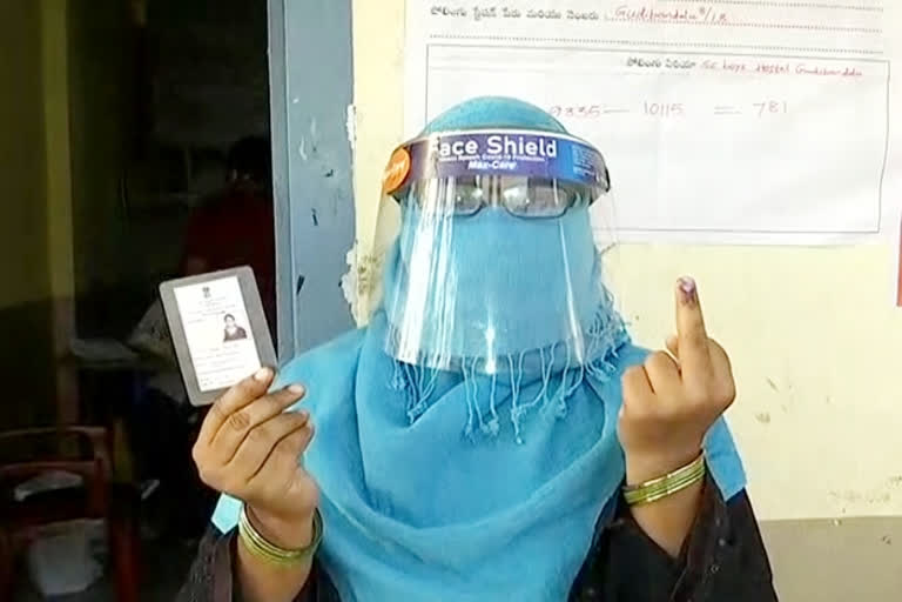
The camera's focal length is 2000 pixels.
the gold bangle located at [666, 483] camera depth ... 1.66 metres
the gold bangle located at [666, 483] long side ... 0.07 metres
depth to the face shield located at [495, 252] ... 1.71 metres
